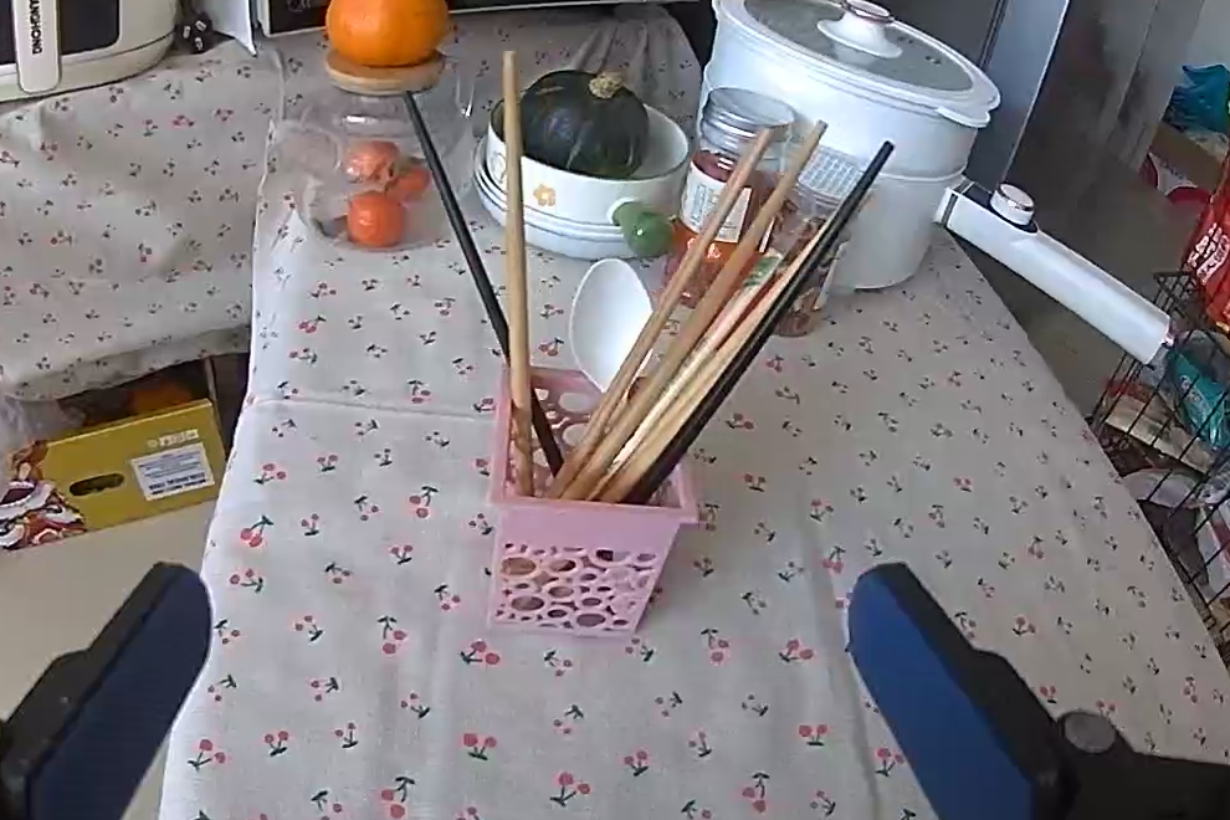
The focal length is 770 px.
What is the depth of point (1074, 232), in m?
0.986
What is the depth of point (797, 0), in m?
0.557
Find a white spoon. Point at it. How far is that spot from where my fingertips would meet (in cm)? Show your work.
Where the fingertips would meet: at (525, 555), depth ~ 13.1 cm
White spoon: at (615, 319), depth ~ 31.4 cm
Ahead = object depth - fingertip depth = 31.4 - 13.1 = 18.3 cm
Right of the fingertips ~ 3.7 cm
Down from the fingertips ~ -5.0 cm
Total distance = sqrt(ahead**2 + right**2 + down**2) = sqrt(18.3**2 + 3.7**2 + (-5.0)**2) = 19.3 cm
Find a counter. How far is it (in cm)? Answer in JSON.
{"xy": [562, 816], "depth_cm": 26.8}
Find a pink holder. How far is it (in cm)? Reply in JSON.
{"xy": [590, 542], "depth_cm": 28.6}
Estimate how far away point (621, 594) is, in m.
0.312
